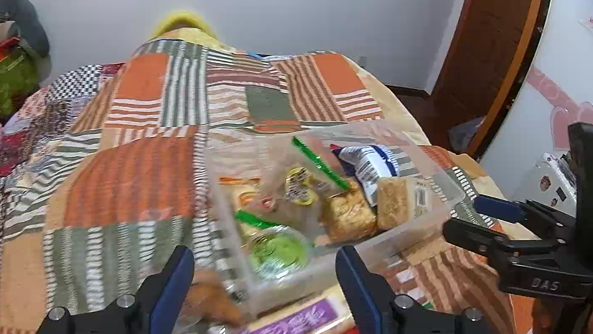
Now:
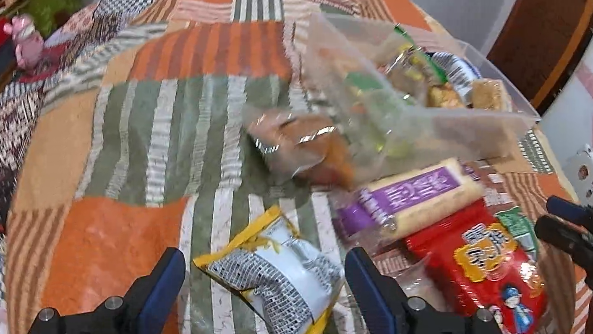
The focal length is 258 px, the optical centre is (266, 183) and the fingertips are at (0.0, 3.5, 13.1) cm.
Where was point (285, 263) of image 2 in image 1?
out of view
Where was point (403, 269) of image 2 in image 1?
out of view
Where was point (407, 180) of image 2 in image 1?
[283, 319]
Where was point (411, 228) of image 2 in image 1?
out of view
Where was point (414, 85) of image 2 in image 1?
[307, 209]
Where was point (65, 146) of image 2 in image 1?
[27, 279]
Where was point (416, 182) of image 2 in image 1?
[291, 320]
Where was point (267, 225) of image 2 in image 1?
out of view
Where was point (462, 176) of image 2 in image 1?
[342, 305]
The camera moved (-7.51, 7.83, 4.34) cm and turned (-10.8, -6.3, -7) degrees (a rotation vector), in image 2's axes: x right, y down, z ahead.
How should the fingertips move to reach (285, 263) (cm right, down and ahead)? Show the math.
In image 1: out of view, so can't triangulate
Depth by eye ≈ 12.7 cm
Right of the camera ≈ 1.0 cm
Down from the camera ≈ 4.1 cm
Offset = (right, down, depth) − fingertips = (1.0, 4.1, 12.7) − (0.0, 3.5, 13.1) = (1.0, 0.6, -0.4) cm
Between the fingers? yes
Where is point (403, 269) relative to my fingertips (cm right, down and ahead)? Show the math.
In image 1: out of view, so can't triangulate
Depth by eye ≈ 14.6 cm
Right of the camera ≈ 9.0 cm
Down from the camera ≈ 5.6 cm
Offset = (right, down, depth) − fingertips = (9.0, 5.6, 14.6) − (0.0, 3.5, 13.1) = (9.0, 2.1, 1.5) cm
Between the fingers? no
